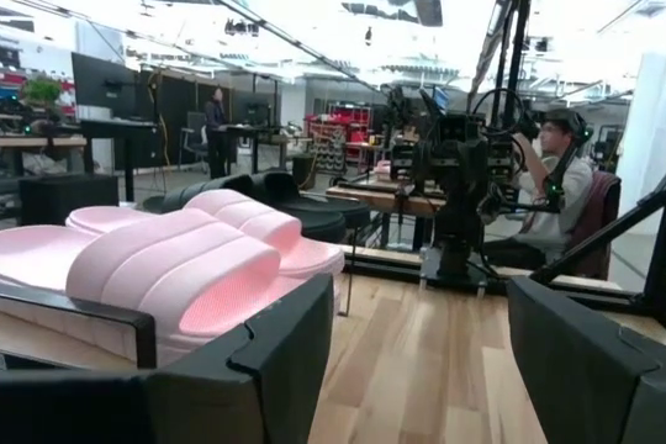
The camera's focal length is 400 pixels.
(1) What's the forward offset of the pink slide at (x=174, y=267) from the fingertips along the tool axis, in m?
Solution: 0.097
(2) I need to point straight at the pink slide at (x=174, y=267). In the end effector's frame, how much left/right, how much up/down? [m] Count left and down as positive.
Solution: [+0.127, +0.039]
